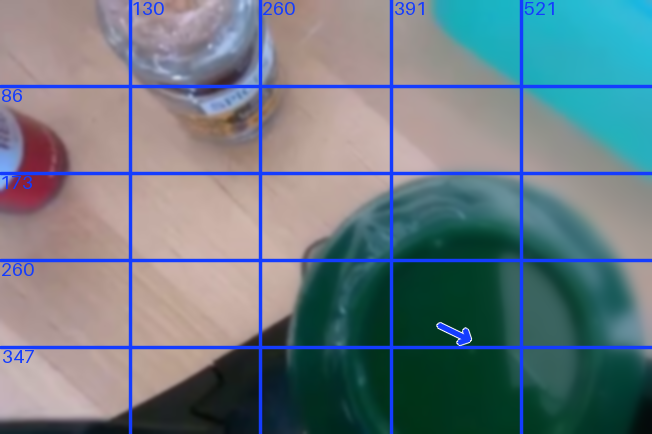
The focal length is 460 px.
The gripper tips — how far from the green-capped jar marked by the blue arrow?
4.7 cm

